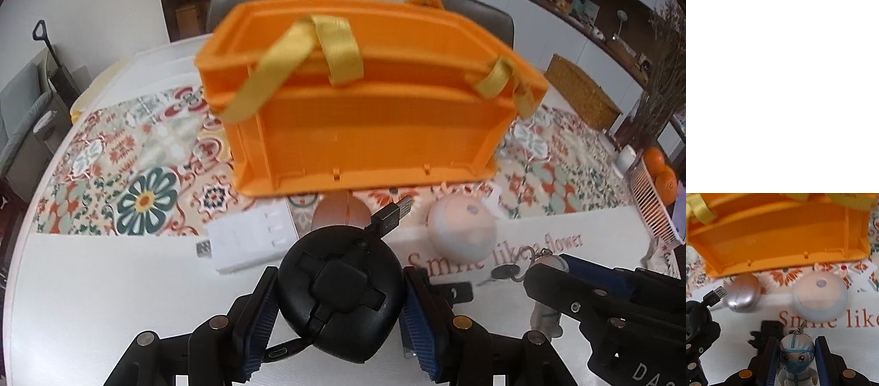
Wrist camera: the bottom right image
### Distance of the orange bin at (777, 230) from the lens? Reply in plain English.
In this image, the depth of the orange bin at (777, 230) is roughly 219mm.

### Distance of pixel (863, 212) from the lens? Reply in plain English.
In this image, the depth of pixel (863, 212) is roughly 185mm.

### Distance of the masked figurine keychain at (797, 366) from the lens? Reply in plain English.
In this image, the depth of the masked figurine keychain at (797, 366) is roughly 103mm.

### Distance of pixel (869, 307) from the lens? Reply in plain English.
In this image, the depth of pixel (869, 307) is roughly 206mm.

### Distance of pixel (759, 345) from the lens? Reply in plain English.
In this image, the depth of pixel (759, 345) is roughly 203mm.

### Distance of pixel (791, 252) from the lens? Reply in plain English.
In this image, the depth of pixel (791, 252) is roughly 258mm.

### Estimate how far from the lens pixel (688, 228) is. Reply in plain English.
In camera coordinates, pixel (688, 228) has a depth of 193mm.

